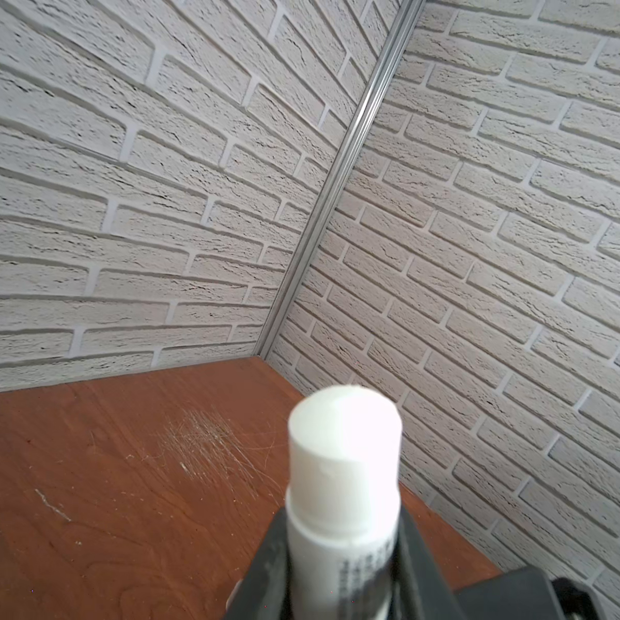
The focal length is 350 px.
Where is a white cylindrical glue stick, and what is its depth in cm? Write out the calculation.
Location: (346, 424)
Edge pixels: (285, 501), (400, 504)
Apparent size = sqrt((400 - 285)^2 + (504 - 501)^2) = 115 px
Real size: about 2.4 cm
Depth = focal length * real size / apparent size = 350 * 2.4 / 115 = 7.3 cm
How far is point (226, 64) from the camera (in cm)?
49.2
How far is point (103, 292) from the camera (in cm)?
52.0
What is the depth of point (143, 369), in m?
0.645
